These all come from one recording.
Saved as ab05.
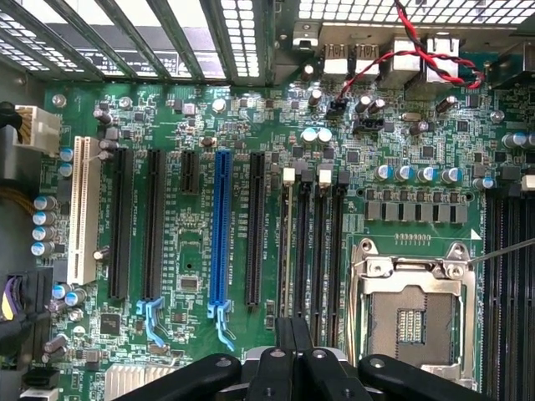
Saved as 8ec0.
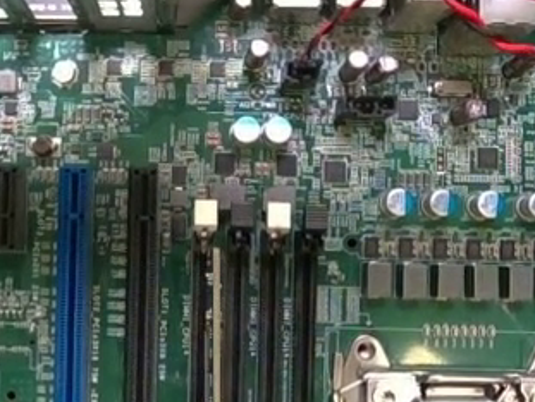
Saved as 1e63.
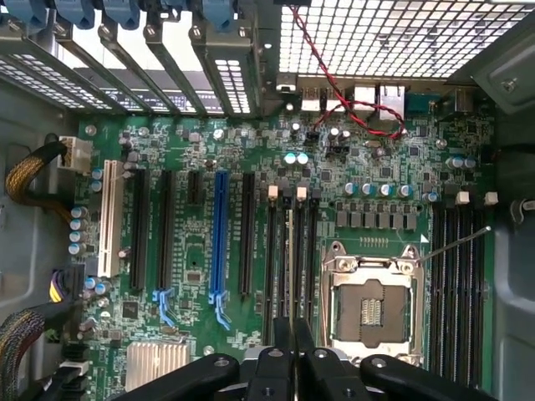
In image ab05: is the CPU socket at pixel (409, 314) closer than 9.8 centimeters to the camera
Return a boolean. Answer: false
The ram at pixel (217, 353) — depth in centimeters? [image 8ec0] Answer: 20.1 centimeters
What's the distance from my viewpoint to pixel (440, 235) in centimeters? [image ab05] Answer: 20.0 centimeters
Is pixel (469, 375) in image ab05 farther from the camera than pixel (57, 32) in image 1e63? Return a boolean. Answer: true
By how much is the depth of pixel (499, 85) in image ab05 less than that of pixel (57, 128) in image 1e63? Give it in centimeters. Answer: 4.6 centimeters
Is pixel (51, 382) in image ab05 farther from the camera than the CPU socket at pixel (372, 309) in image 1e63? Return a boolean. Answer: false
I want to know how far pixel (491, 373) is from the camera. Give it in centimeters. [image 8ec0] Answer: 21.2 centimeters
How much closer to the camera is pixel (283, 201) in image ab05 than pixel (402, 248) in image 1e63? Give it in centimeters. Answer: 4.9 centimeters
